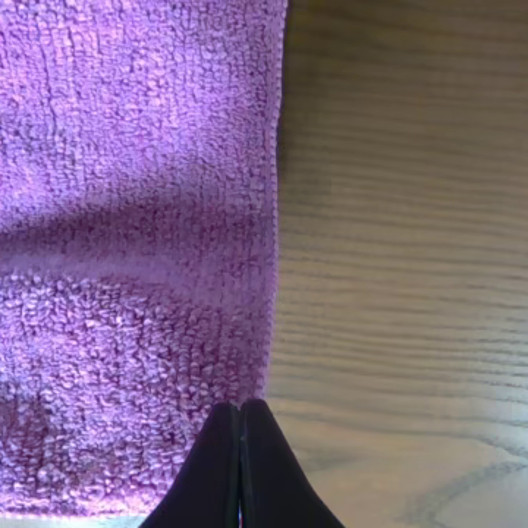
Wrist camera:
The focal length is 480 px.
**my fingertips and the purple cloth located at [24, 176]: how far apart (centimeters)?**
9.9

